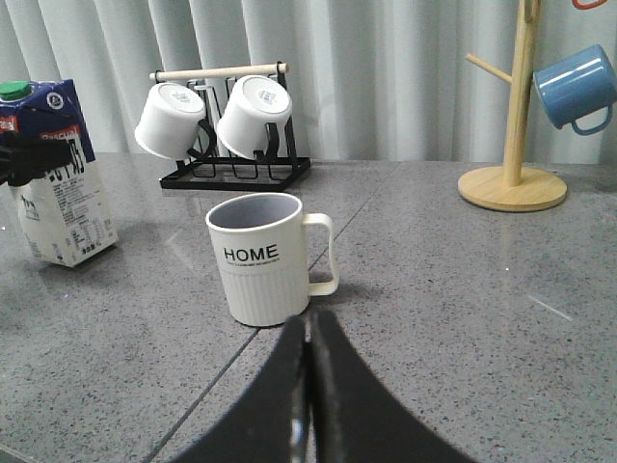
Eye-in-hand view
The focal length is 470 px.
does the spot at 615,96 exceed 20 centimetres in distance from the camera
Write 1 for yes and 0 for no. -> 1
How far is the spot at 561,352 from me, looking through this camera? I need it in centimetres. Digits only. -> 34.6
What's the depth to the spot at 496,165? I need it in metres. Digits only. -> 0.710
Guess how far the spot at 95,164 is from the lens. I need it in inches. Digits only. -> 21.9
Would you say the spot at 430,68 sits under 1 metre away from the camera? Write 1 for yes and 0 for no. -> 1
